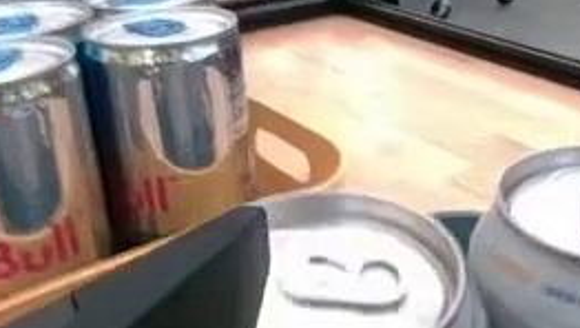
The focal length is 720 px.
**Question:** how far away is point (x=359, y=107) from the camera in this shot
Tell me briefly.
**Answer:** Relative to the camera, point (x=359, y=107) sits at a depth of 54.9 centimeters.

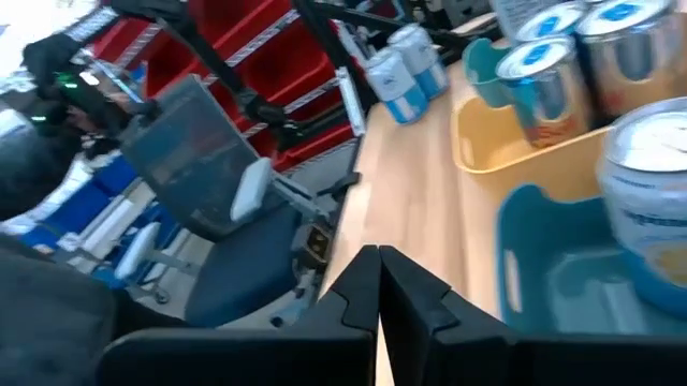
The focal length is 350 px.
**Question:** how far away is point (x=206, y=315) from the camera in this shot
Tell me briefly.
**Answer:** Relative to the camera, point (x=206, y=315) sits at a depth of 119.5 centimeters.

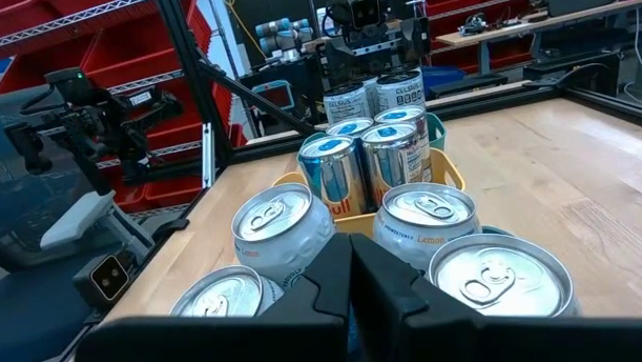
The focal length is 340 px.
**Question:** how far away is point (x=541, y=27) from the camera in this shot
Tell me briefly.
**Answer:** Relative to the camera, point (x=541, y=27) sits at a depth of 224.5 centimeters.

